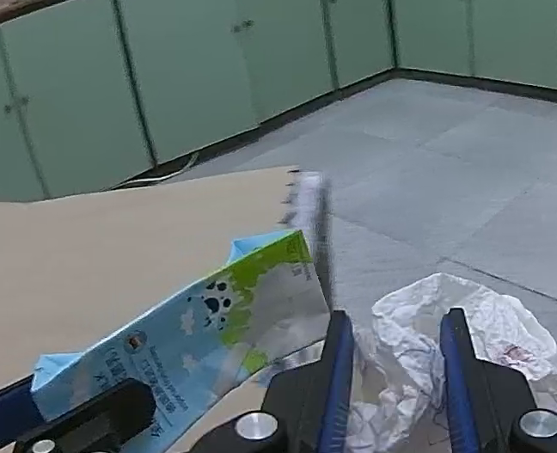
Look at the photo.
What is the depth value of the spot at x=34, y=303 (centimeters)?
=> Maybe 45.7 cm.
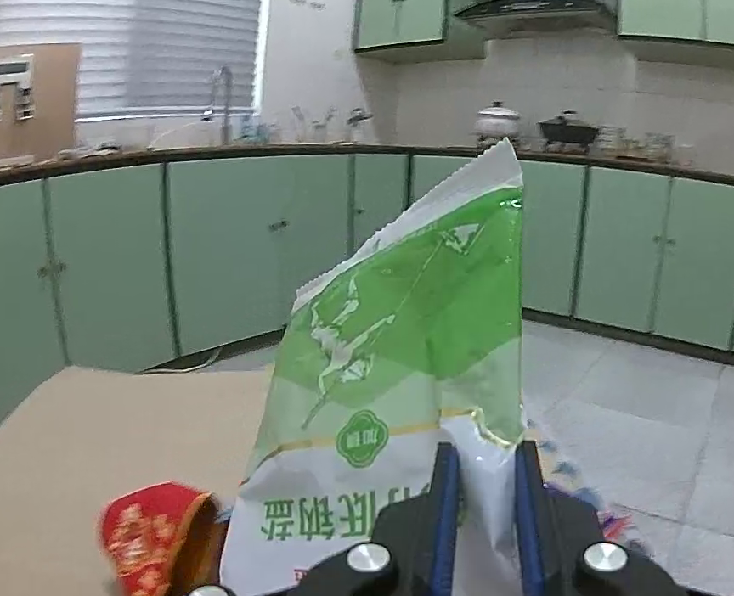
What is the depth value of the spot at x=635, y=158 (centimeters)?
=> Maybe 200.7 cm.
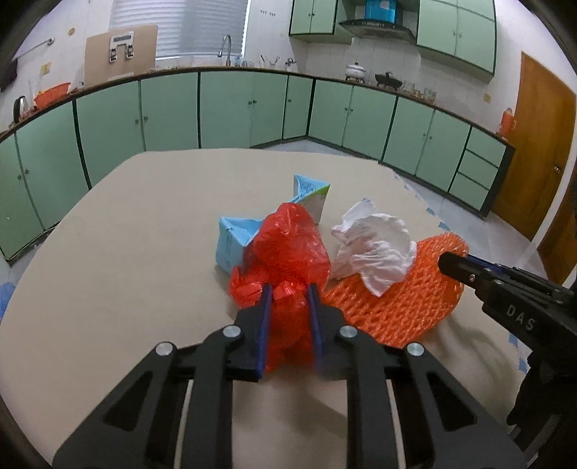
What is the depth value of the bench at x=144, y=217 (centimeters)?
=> Maybe 22.4 cm.
